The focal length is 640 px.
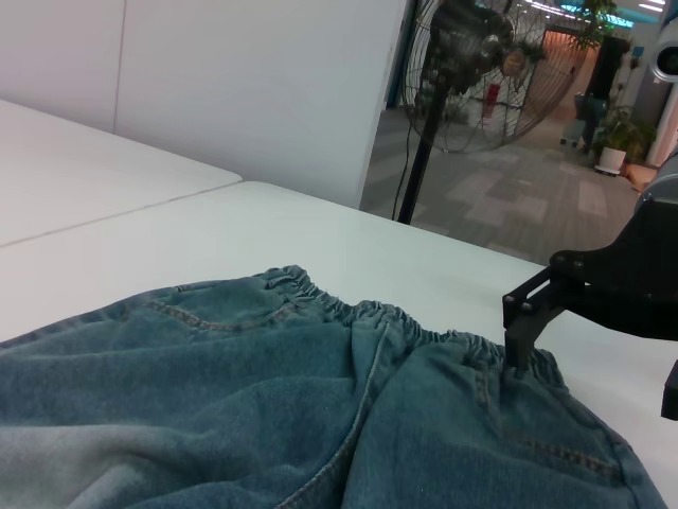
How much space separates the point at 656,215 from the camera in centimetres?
33.1

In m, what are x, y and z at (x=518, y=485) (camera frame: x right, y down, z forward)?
(0.090, 0.110, 0.315)

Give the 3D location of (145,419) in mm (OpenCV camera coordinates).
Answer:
(-93, 81, 325)

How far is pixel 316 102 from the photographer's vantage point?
861 mm

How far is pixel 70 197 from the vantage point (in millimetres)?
634

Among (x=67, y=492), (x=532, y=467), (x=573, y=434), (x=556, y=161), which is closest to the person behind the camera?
(x=67, y=492)

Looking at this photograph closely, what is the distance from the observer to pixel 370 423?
320mm

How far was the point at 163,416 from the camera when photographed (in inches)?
12.94

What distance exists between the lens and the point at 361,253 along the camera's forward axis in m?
0.65

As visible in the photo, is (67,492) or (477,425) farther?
(477,425)

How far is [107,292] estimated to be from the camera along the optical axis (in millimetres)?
457

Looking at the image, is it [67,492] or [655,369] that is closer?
[67,492]

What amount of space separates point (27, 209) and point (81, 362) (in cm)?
28.5

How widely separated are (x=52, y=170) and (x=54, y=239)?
210 mm

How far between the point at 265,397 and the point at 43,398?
109 mm

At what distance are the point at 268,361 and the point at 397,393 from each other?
77 mm

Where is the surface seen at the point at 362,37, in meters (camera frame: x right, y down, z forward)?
(0.039, -0.281, 0.824)

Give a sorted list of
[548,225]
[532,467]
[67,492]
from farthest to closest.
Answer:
[548,225] → [532,467] → [67,492]

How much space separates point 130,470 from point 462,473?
6.05 inches

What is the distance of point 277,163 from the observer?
89.9 centimetres

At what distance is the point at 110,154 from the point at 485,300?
0.51m

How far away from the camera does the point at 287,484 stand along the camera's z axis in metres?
0.29

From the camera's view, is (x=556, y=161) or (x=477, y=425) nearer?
(x=477, y=425)
